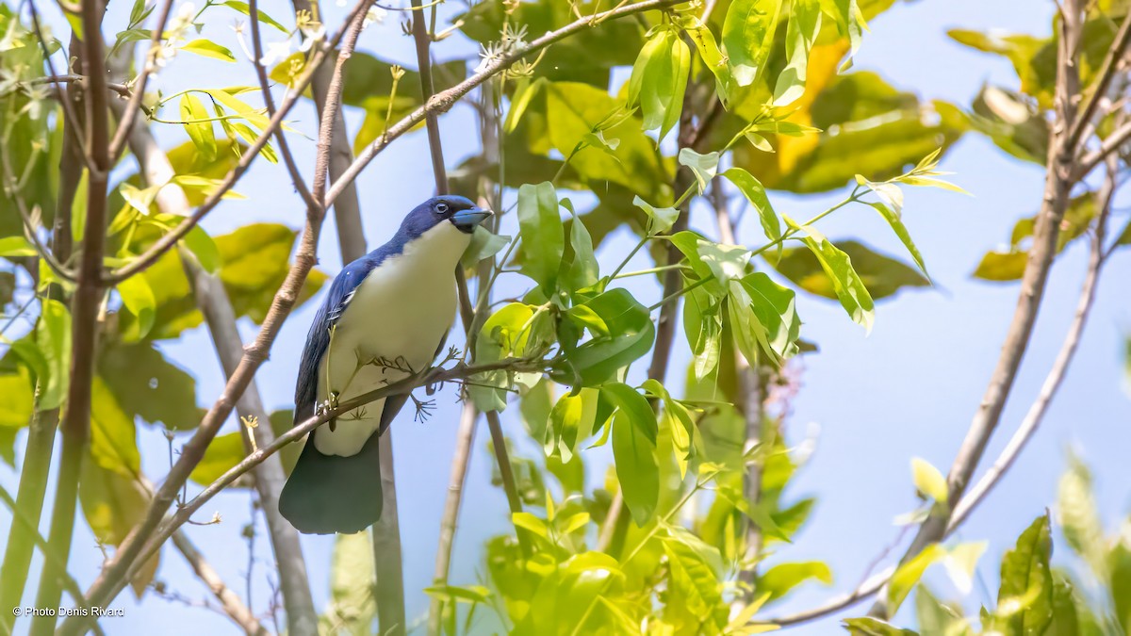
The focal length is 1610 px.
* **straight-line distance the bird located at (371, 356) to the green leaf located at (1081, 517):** 30.5 cm
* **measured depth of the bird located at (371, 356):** 70.9 cm
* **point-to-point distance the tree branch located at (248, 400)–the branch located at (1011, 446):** 36.8 cm
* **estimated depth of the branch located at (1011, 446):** 78.8 cm
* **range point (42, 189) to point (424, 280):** 17.9 cm
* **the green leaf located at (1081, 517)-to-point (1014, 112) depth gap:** 29.5 cm
